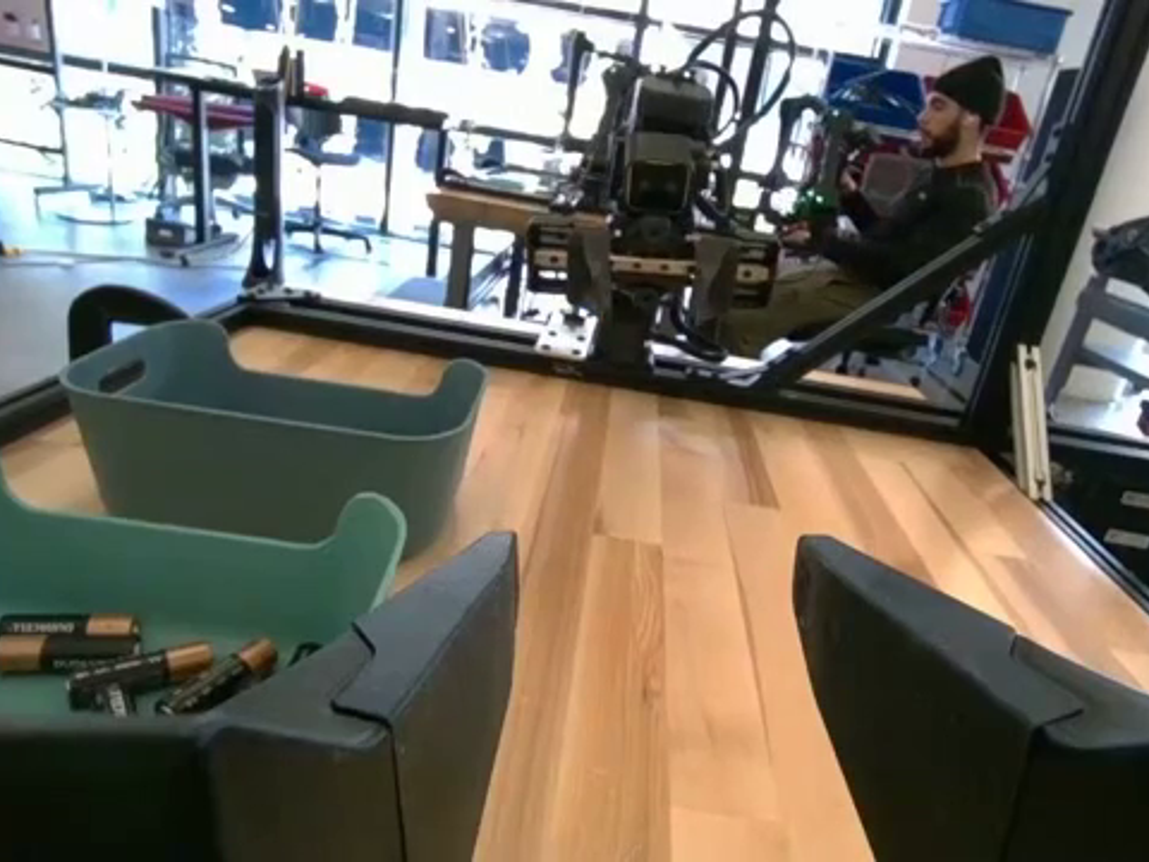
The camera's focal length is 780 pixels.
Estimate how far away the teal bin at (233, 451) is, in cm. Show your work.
Actual size ≈ 18.6 cm
Edges: (73, 405), (464, 461)
Size in pixels = sqrt((464 - 73)^2 + (461 - 405)^2) = 395 px
Depth = focal length * actual size / size in pixels = 780 * 18.6 / 395 = 36.7 cm
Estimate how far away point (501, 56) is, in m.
3.068
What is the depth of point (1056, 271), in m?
0.701
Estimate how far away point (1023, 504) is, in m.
0.640
